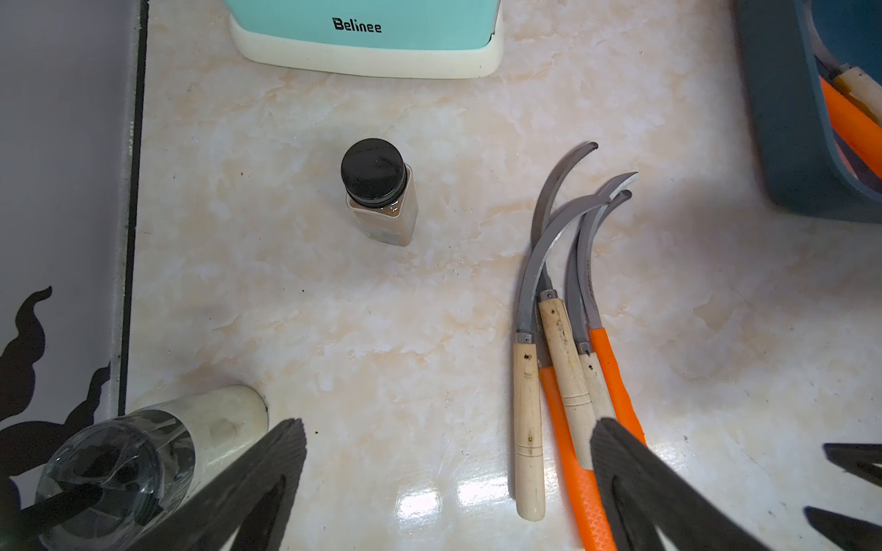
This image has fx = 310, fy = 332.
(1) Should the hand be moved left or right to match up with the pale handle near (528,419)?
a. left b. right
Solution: b
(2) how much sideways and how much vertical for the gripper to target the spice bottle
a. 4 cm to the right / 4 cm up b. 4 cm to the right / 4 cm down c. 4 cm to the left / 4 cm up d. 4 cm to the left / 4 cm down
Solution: c
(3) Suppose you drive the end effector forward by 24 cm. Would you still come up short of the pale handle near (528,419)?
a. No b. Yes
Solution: a
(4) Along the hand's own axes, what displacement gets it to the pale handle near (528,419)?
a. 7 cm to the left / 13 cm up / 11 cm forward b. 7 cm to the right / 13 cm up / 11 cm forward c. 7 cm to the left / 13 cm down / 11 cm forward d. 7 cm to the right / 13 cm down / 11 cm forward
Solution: d
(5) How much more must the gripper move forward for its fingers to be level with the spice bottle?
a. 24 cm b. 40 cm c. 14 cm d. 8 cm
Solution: c
